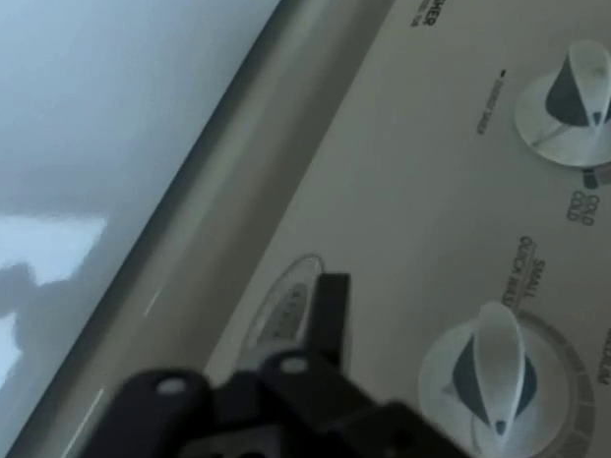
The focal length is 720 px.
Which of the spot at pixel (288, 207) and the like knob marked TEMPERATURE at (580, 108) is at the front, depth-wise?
The like knob marked TEMPERATURE at (580, 108)
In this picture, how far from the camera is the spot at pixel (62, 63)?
About 21.6cm
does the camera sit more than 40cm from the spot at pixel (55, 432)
No
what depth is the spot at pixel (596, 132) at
About 20.9cm
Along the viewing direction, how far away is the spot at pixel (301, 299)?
About 21.1cm
